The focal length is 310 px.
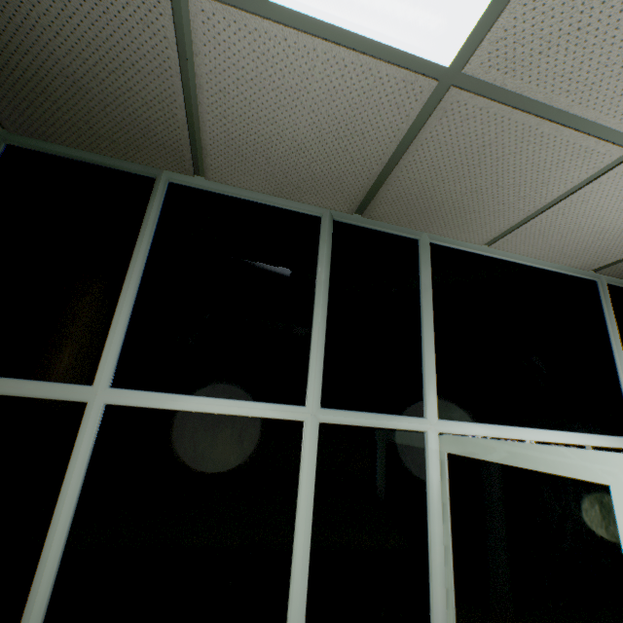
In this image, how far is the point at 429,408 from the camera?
1.79 m

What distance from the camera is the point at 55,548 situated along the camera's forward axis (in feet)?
3.98

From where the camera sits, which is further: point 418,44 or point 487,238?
point 487,238

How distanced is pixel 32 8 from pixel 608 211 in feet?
9.42

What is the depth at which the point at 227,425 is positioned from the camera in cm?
152

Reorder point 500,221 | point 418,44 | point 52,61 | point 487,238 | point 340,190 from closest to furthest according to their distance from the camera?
point 418,44 < point 52,61 < point 340,190 < point 500,221 < point 487,238

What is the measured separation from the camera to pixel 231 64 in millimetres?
1229

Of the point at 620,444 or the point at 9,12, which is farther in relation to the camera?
the point at 620,444

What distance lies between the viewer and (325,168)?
1.70m

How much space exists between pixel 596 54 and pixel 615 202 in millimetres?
1021

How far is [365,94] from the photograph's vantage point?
4.26 feet

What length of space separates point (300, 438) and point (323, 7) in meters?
1.75

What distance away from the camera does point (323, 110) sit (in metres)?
1.38

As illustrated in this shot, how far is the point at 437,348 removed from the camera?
6.40 feet

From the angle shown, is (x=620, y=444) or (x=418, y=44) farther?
(x=620, y=444)

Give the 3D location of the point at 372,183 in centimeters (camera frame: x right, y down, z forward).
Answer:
(35, -73, 177)

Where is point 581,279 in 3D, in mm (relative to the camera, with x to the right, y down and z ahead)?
(2149, -252, 2479)

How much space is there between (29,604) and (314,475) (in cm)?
116

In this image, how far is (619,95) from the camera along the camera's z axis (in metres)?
1.22

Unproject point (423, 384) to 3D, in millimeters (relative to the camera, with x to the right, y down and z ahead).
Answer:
(664, 434, 1840)

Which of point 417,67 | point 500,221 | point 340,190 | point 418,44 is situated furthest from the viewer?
point 500,221

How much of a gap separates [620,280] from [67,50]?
3.82 m

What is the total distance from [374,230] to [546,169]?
0.94 meters
